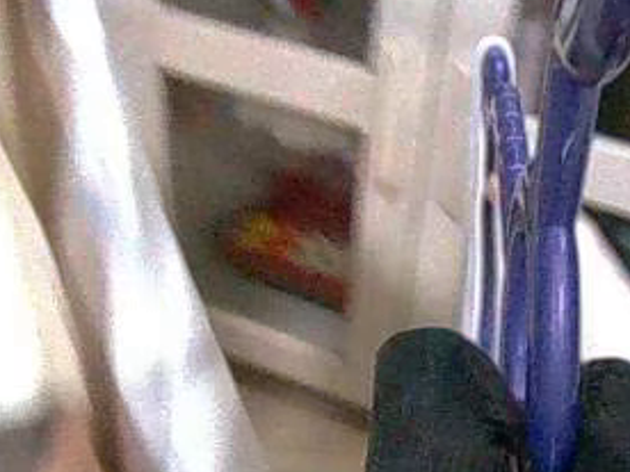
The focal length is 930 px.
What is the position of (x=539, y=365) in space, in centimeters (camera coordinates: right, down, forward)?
(2.0, 1.2, 8.1)

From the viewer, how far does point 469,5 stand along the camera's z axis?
807 millimetres

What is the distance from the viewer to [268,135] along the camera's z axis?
1.100m

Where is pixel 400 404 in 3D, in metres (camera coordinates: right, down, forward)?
(0.007, 0.015, 0.079)

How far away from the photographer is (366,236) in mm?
990

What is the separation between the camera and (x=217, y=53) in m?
0.961

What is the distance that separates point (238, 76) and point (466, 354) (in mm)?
903

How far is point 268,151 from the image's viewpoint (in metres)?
1.122

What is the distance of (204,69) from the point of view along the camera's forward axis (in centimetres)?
98.0

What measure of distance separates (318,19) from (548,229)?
2.898ft

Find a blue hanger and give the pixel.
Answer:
(599, 12)

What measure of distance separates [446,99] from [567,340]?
0.795m

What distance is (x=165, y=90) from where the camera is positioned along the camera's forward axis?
1045 millimetres

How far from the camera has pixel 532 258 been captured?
8.6 cm
